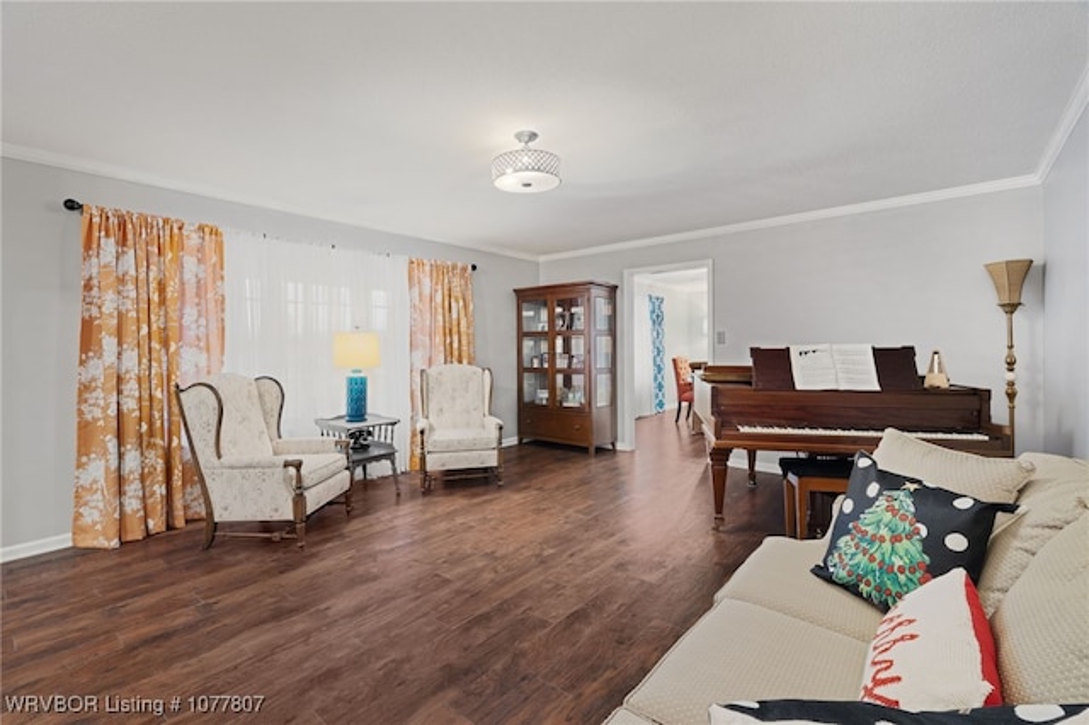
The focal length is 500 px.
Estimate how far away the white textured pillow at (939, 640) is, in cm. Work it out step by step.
Edge pixels: (859, 698), (1003, 698)
Actual size ≈ 27.4 cm
Apparent size = 1003 - 859 = 144 px
Distance from the camera = focal length × actual size / apparent size = 500 × 27.4 / 144 = 95.1 cm
